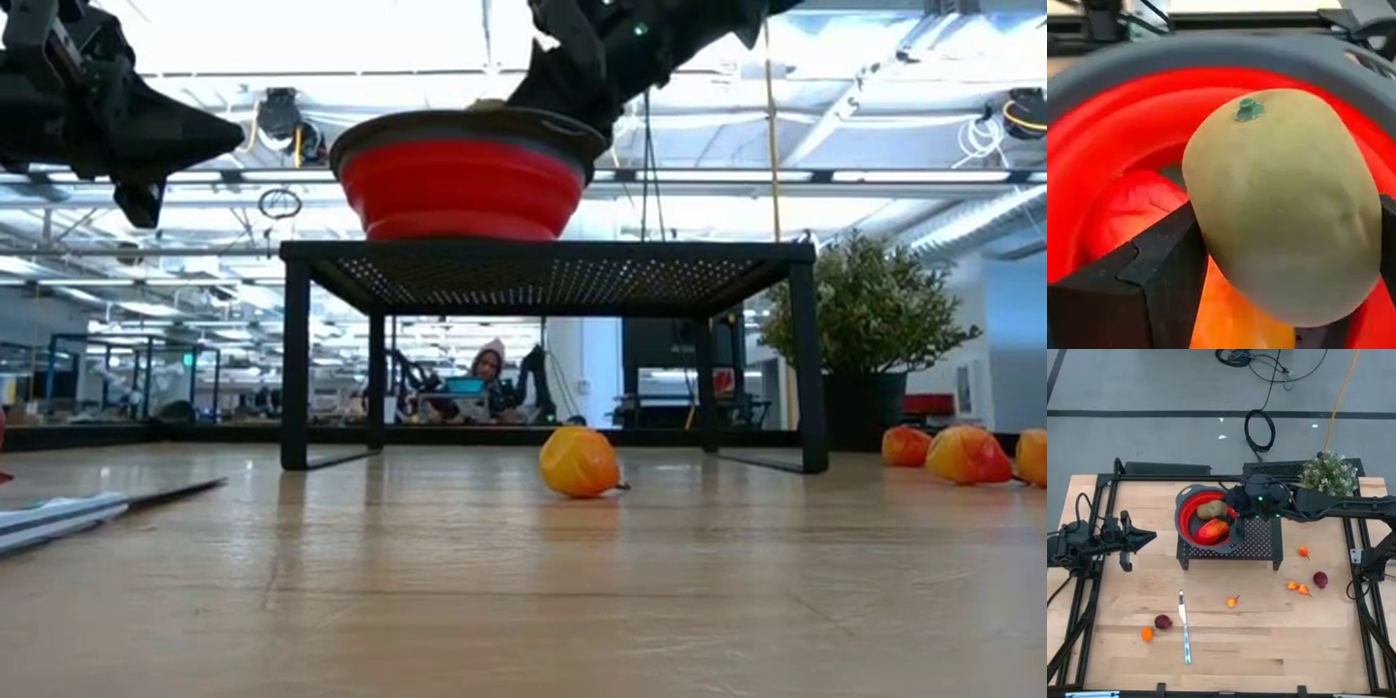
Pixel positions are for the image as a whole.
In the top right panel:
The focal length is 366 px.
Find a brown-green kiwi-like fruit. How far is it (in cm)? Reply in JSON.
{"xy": [1285, 202], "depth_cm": 7.4}
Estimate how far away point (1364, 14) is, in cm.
239.2
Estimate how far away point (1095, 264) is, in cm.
6.4
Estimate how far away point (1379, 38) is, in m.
0.603
